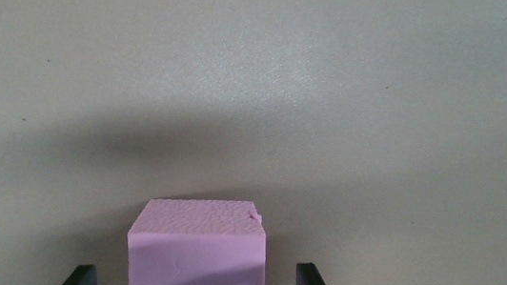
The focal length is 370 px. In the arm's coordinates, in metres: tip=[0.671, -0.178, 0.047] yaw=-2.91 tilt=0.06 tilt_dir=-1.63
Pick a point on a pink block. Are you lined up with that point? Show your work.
Pink block: pixel (196, 252)
Spot straight below the gripper: (196, 271)
Offset right in the image ~ 0.001 m
Offset up in the image ~ 0.011 m
Image right, in the arm's axes = (cos(yaw), sin(yaw)) = (cos(-2.91), sin(-2.91)) = (-0.973, -0.230)
Image up, in the arm's axes = (-sin(yaw), cos(yaw)) = (0.230, -0.973)
Move = offset right * image right + offset up * image up = 0.001 * (-0.973, -0.230) + 0.011 * (0.230, -0.973) = (0.002, -0.011) m
Target = tip + move = (0.671, -0.178) + (0.002, -0.011) = (0.673, -0.189) m
Distance to move = sqrt(0.002**2 + (-0.011)**2) = 0.011 m
Lined up (within 0.02 m)? 0.011 < 0.02, so yes
